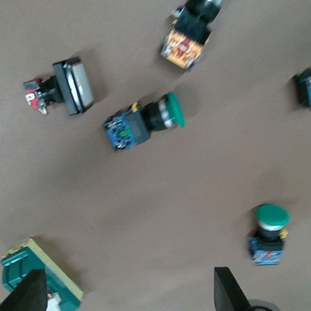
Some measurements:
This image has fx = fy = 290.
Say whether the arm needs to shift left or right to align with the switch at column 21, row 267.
Left.
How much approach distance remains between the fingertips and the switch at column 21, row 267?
~0.185 metres.
